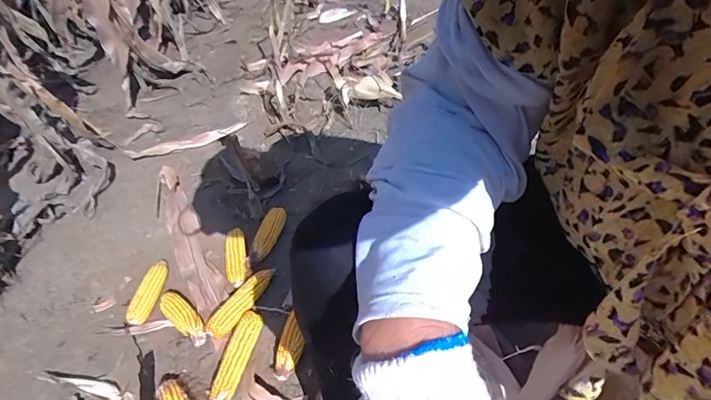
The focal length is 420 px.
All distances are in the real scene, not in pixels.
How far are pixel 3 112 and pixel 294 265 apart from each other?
1.146 meters

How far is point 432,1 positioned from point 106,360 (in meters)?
2.275

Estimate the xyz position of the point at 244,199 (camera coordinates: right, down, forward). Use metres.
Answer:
(-0.274, -0.002, 1.027)

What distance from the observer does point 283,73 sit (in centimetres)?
150.7

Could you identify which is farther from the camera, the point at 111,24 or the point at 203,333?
the point at 111,24

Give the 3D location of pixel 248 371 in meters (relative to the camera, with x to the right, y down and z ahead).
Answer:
(-0.192, 0.308, 0.747)

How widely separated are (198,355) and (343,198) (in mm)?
588

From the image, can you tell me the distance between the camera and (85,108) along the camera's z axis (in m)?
1.451

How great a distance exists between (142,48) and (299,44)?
59.7cm

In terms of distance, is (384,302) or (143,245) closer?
(384,302)

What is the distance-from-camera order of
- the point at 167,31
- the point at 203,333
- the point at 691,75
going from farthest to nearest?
the point at 167,31 > the point at 203,333 > the point at 691,75

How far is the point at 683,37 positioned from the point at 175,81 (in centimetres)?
159.0

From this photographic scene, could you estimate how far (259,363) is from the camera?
2.515ft

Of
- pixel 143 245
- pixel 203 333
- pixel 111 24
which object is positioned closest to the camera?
pixel 203 333

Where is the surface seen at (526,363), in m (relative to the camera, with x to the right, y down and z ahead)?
(0.243, 0.234, 0.595)

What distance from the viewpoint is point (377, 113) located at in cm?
133.5

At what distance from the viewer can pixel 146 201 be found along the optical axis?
3.712 feet

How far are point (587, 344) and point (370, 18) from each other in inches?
73.07

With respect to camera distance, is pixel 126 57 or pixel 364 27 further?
pixel 364 27

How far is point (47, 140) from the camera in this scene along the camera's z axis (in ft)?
3.575

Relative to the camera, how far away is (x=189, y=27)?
1.876 metres

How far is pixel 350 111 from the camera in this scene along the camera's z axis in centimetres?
137.3

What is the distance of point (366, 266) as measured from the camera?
0.292 meters
